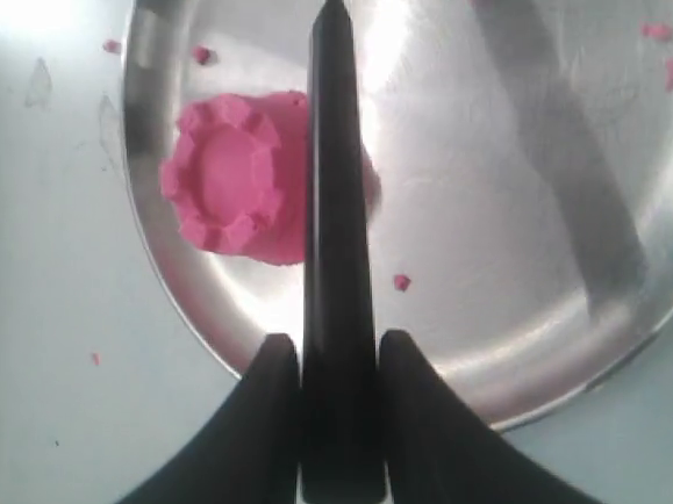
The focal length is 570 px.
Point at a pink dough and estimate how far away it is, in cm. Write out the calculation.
Pixel: (238, 177)
Edge pixels: (233, 94), (233, 256)
Size in the image = 256 - 94 = 162 px
True size ≈ 6.2 cm
Depth = focal length · true size / size in the image = 570 · 6.2 / 162 = 21.8 cm
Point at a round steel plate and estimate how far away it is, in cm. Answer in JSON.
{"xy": [512, 337], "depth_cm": 20.1}
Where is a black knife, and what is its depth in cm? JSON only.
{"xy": [336, 174], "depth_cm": 12.8}
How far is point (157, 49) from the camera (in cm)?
28.7
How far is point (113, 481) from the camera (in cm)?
33.4
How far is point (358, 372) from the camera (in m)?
0.106
